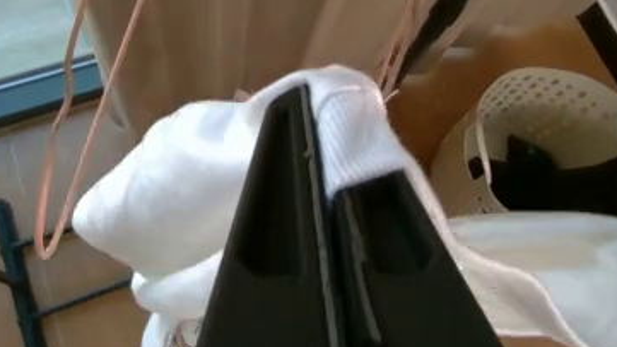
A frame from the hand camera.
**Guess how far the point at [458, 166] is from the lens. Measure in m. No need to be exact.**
1.27 metres

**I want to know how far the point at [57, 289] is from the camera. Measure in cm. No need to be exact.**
121 centimetres

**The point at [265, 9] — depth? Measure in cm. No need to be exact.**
102 centimetres

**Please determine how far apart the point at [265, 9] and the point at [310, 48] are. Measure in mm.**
143 millimetres

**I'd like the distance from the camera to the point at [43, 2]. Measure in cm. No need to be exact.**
107 centimetres

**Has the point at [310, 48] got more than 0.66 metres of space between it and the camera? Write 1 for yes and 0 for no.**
1

